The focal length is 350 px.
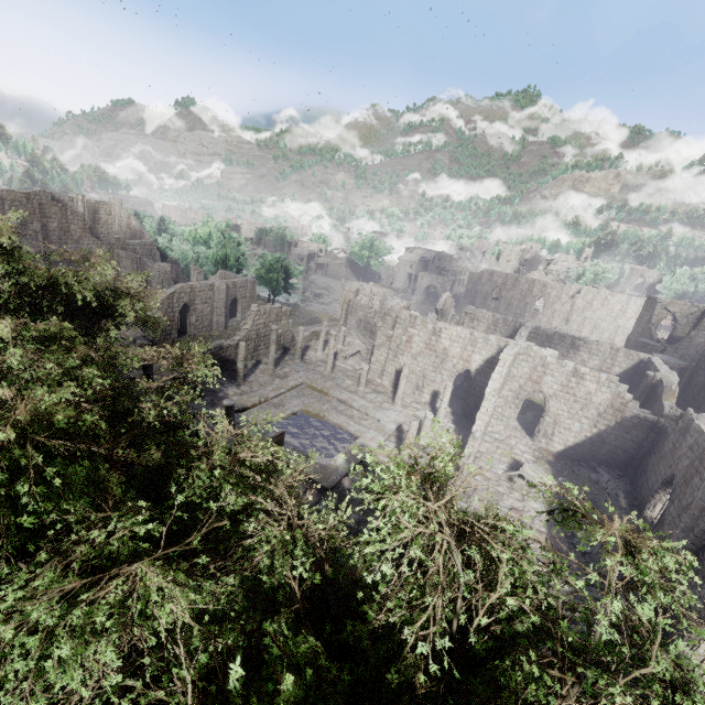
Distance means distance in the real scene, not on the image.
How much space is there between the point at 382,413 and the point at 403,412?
228 cm

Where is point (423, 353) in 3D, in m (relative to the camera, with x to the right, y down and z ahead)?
(5.86, 0.05, 29.09)

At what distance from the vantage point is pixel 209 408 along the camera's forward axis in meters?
23.4

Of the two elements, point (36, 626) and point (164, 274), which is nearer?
point (36, 626)

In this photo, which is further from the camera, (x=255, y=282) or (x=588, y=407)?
(x=255, y=282)

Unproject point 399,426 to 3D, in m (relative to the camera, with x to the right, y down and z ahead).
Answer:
(3.33, 5.29, 25.06)

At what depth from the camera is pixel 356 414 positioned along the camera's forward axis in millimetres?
26266

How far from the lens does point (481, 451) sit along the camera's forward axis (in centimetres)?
2412

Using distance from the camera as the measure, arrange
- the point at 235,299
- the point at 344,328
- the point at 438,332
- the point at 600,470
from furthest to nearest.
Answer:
1. the point at 235,299
2. the point at 344,328
3. the point at 438,332
4. the point at 600,470

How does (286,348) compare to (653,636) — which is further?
(286,348)

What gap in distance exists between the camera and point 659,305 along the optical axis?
120 feet

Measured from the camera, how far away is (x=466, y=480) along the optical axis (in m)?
4.66

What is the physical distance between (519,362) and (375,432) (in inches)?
452

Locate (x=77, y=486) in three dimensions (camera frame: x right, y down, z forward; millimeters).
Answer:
(-3761, 1832, 4824)

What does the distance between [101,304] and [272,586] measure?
52.0 ft

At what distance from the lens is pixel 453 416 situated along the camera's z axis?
92.0 ft

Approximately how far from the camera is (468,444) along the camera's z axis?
888 inches

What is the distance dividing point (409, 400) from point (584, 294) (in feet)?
183

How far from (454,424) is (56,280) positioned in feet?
80.6

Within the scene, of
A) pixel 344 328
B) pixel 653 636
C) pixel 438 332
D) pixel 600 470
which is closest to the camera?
pixel 653 636

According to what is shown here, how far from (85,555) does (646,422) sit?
1110 inches

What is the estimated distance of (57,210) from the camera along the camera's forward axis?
137ft

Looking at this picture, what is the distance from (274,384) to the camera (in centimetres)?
2739
